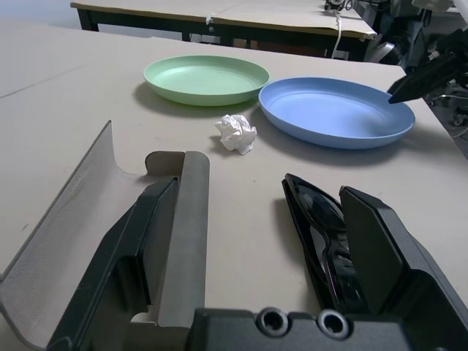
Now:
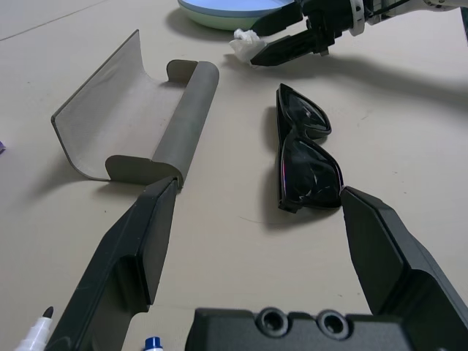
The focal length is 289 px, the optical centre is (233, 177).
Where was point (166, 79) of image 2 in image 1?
[144, 172]
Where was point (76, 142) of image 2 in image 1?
[32, 303]
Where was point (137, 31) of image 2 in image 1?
[109, 122]
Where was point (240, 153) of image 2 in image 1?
[258, 273]
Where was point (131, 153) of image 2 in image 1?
hidden
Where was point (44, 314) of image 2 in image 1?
out of view
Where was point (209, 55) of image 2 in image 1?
[189, 137]
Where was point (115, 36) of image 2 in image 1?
[74, 118]
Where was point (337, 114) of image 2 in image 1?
hidden
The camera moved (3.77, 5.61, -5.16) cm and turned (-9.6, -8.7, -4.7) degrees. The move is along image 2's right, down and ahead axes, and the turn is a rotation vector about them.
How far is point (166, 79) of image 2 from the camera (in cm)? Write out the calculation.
In image 1: (144, 172)
Lens distortion: small
Corrected for the turn = (144, 172) rotated by (9.6, 8.7, 4.7) degrees = (192, 118)
Disparity in y = 118 - 79 = 39 px
Pixels from centre = 118 - 177 = -59 px
Depth = (focal length * move down - pixels from centre * move ahead) / disparity = (289 * 5.61 - (-59) * (-5.16)) / 39 = (1621.29 - 304.44) / 39 = 1316.85 / 39 = 33.8 cm
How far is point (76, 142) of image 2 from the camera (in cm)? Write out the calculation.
In image 1: (32, 303)
Lens distortion: small
Corrected for the turn = (32, 303) rotated by (9.6, 8.7, 4.7) degrees = (93, 228)
Disparity in y = 228 - 142 = 86 px
Pixels from centre = 228 - 177 = 51 px
Depth = (focal length * move down - pixels from centre * move ahead) / disparity = (289 * 5.61 - 51 * (-5.16)) / 86 = (1621.29 - (-263.16)) / 86 = 1884.45 / 86 = 21.9 cm
